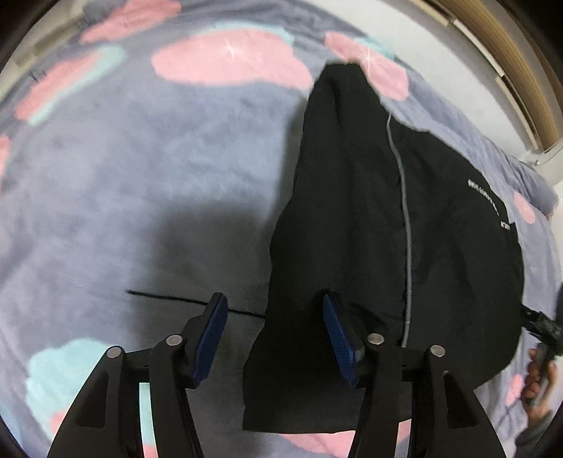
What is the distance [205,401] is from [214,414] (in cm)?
1.1

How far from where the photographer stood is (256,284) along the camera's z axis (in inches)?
5.10

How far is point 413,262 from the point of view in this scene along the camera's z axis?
14.7 centimetres

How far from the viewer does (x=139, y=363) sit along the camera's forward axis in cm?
6.1

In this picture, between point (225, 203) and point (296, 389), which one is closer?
point (296, 389)

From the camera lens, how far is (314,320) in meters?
0.113

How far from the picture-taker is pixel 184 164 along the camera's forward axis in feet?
0.448

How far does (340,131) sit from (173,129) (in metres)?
0.137

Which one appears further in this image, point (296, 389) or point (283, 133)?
point (283, 133)

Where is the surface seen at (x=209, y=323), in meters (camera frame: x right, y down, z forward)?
(-0.029, 0.035, 0.083)

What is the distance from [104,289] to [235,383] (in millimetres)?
99

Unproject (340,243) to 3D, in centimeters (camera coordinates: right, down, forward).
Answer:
(3.9, 0.3, 13.1)

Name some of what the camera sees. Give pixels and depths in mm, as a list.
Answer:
- black zip-up garment [352, 211]: 141 mm
- grey-blue fleece blanket [141, 176]: 125 mm

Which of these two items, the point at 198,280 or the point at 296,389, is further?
the point at 198,280

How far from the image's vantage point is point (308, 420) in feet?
0.303

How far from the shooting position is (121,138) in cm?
12.7

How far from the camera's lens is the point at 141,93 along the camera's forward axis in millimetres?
143

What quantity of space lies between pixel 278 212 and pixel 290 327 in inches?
2.97
